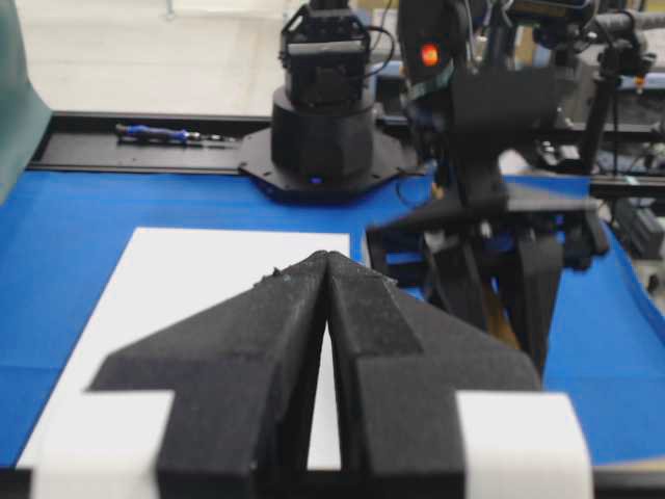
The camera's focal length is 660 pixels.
I'd like the distance from the camera to the point at (x=644, y=443). In inches, please.
It's roughly 3.5 inches from the lens.
I'd like the distance from the camera to the point at (x=558, y=30). In inches, please.
It's roughly 22.1 inches from the lens.
I'd like the distance from the camera to the point at (x=531, y=159). In inches, please.
It's roughly 33.9 inches from the lens.
